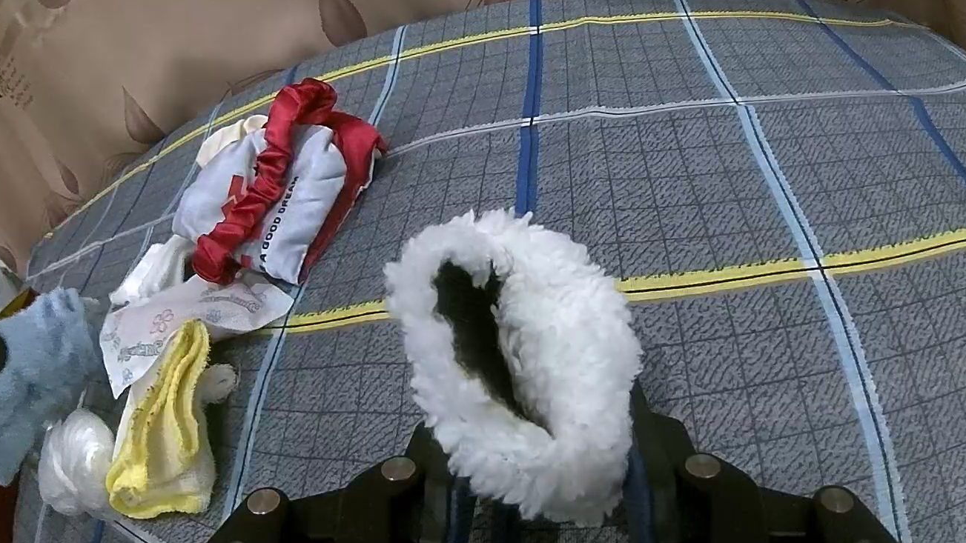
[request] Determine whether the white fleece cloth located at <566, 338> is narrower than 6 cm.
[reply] Yes.
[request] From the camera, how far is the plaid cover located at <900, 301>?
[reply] 12.0 cm.
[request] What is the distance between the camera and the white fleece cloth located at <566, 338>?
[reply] 8.6 cm.
